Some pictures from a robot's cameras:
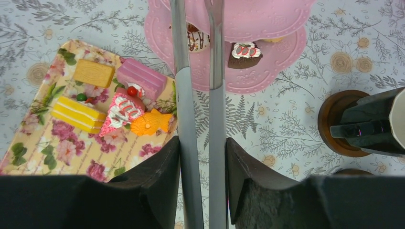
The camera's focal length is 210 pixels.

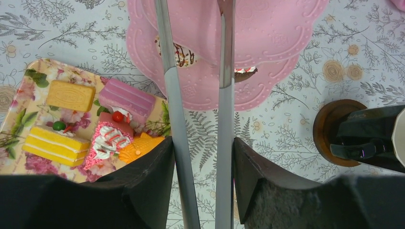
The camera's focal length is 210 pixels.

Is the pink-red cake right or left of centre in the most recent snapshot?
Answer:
left
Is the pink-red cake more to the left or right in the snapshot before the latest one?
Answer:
left
